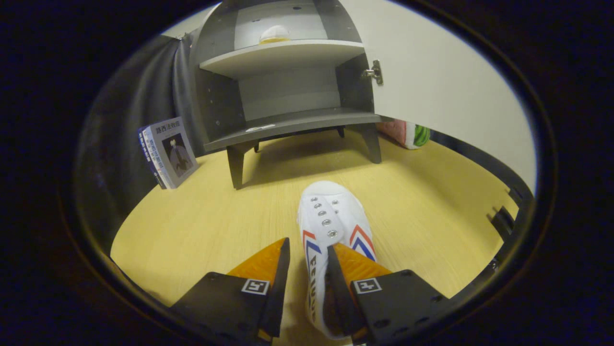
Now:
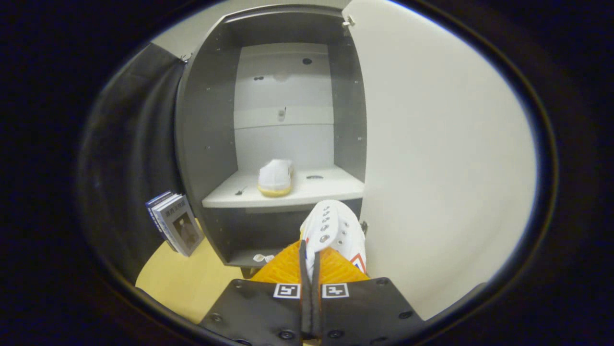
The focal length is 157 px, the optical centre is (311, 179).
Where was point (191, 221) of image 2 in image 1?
[184, 145]
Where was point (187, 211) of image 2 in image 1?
[182, 134]
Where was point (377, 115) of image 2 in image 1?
[353, 8]
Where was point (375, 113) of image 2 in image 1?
[351, 8]
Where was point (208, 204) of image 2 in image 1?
[206, 65]
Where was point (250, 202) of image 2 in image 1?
[250, 50]
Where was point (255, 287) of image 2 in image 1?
on the gripper
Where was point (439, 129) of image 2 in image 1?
out of view
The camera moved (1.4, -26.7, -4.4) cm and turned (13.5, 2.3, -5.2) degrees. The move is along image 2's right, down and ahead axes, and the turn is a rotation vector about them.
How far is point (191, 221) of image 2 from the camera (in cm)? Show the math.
In image 1: (184, 145)
Lens distortion: too large to triangulate
Estimated depth ≈ 46.1 cm
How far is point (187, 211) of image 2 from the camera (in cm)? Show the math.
In image 1: (182, 134)
Lens distortion: too large to triangulate
Estimated depth ≈ 44.8 cm
